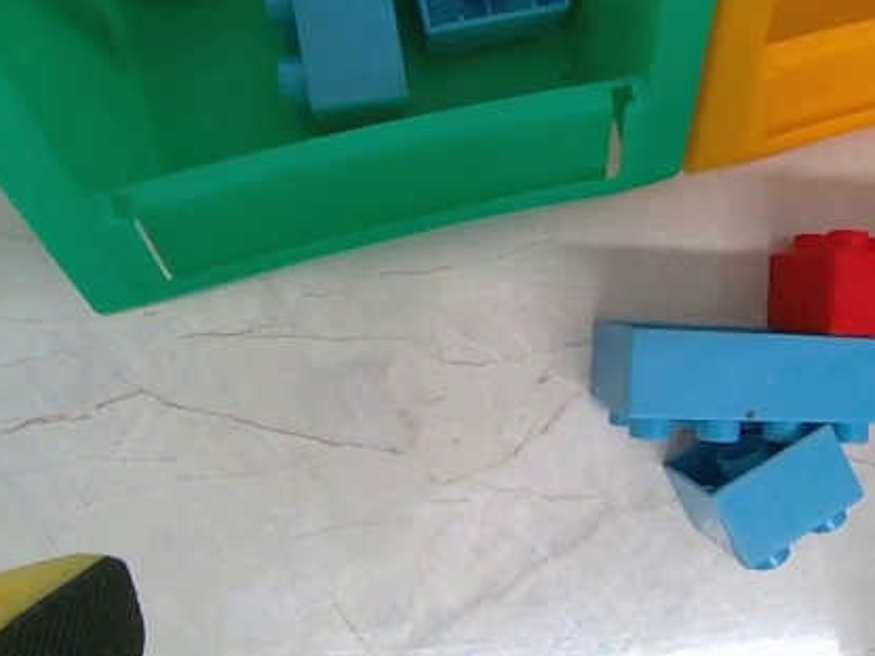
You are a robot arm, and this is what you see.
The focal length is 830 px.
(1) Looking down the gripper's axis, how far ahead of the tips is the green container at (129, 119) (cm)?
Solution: 10.1 cm.
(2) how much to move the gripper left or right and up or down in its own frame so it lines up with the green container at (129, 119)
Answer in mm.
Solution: 85 mm left, 28 mm up.
